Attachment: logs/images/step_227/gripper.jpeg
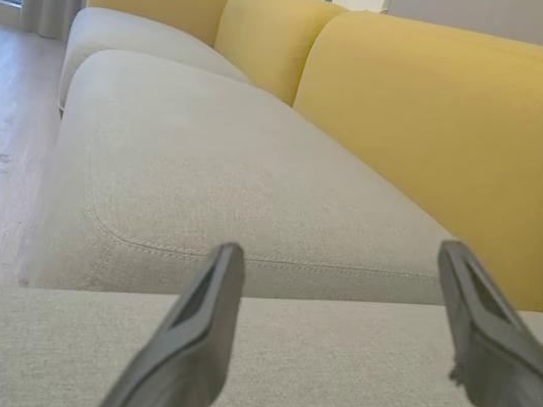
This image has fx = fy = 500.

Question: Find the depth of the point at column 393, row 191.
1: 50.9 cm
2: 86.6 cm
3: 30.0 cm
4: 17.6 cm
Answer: 2: 86.6 cm

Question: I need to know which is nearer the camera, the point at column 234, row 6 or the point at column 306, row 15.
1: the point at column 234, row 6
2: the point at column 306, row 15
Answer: 2: the point at column 306, row 15

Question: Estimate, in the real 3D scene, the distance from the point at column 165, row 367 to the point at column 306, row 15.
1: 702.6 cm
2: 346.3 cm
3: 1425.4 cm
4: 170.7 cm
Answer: 4: 170.7 cm

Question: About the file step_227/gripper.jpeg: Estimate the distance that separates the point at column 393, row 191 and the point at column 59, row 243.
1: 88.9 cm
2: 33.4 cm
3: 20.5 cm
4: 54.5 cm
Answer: 4: 54.5 cm

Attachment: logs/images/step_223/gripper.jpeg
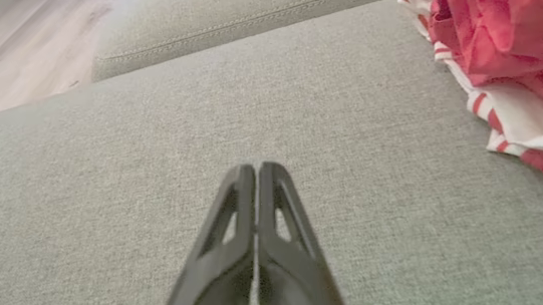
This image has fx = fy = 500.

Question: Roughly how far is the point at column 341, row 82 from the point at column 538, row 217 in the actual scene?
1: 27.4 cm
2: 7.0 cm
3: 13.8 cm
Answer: 3: 13.8 cm

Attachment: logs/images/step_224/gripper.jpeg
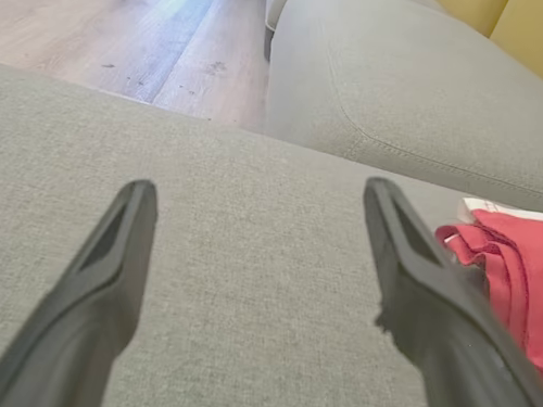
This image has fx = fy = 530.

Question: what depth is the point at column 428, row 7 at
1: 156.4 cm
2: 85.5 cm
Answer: 1: 156.4 cm

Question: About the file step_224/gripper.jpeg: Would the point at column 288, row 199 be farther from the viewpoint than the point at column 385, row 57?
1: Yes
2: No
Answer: 2: No

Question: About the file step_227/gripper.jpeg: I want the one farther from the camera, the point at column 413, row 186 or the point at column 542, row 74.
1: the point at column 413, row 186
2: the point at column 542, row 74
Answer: 1: the point at column 413, row 186

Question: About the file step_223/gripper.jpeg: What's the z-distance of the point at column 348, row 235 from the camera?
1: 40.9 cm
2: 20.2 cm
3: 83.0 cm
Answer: 2: 20.2 cm

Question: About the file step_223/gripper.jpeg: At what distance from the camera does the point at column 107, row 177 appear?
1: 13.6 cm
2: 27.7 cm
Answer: 2: 27.7 cm

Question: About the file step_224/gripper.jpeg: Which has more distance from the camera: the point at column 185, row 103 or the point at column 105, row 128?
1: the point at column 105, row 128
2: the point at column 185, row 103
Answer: 2: the point at column 185, row 103

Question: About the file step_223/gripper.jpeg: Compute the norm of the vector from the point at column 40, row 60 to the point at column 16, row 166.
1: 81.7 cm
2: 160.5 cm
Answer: 2: 160.5 cm

